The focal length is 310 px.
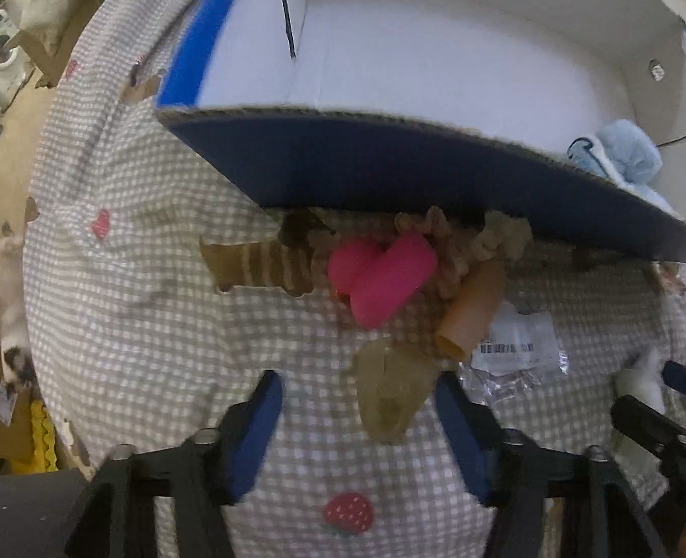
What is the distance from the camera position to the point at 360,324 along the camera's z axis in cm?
14.6

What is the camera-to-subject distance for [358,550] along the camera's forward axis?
4.25 inches

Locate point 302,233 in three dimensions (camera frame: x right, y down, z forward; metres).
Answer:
(-0.021, -0.024, 0.161)

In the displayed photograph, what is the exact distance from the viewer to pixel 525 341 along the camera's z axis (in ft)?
0.47

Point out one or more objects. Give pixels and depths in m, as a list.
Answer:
- checked bedspread [161, 263]: 0.158 m

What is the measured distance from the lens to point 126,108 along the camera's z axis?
0.18 meters

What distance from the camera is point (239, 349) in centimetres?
14.4

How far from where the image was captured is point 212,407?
0.433 ft

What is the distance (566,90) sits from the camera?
17.4cm

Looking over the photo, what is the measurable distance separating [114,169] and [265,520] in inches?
9.32

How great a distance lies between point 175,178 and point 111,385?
5.11 inches

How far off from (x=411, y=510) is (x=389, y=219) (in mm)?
147

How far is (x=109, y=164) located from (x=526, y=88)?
1.042 ft

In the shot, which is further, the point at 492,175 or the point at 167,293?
the point at 167,293

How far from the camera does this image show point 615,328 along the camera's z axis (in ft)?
0.50

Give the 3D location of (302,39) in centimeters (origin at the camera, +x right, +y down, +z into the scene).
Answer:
(-3.2, -17.4, 17.5)

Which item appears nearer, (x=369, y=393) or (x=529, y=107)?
(x=369, y=393)

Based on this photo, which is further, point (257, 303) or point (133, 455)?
point (257, 303)
